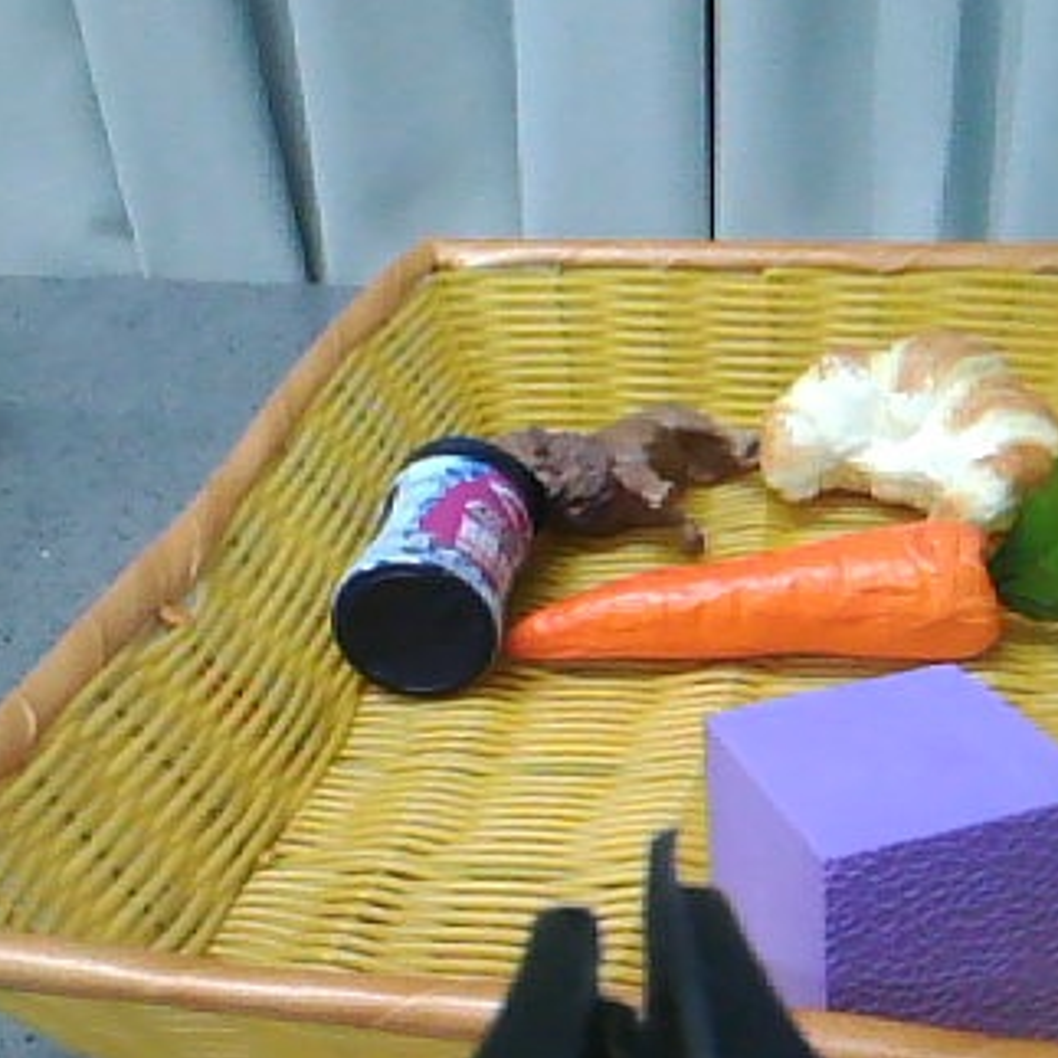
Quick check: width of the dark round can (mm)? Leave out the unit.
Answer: 39
